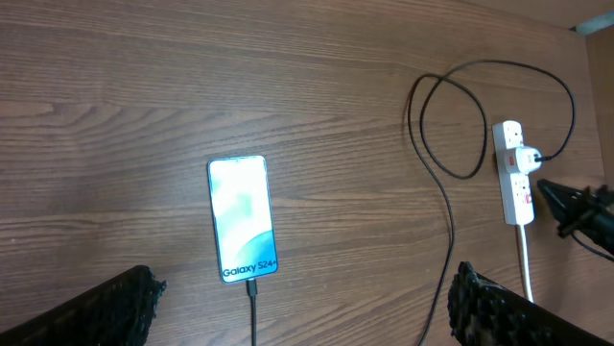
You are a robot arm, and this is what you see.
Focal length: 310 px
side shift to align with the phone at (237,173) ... left: 9 centimetres
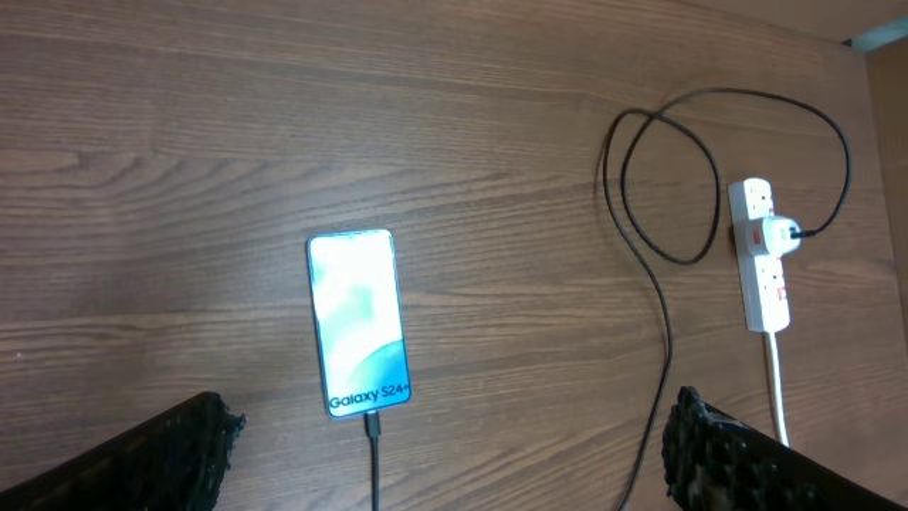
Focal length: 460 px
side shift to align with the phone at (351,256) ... left: 9 centimetres
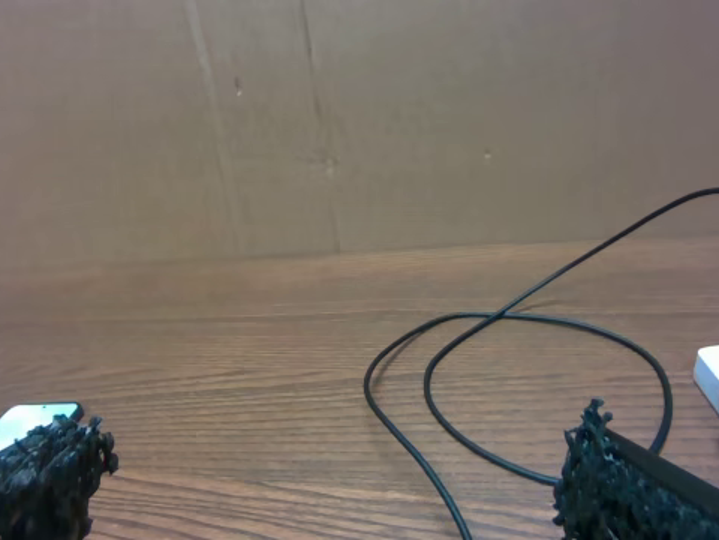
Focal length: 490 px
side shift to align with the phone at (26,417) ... left: 27 centimetres
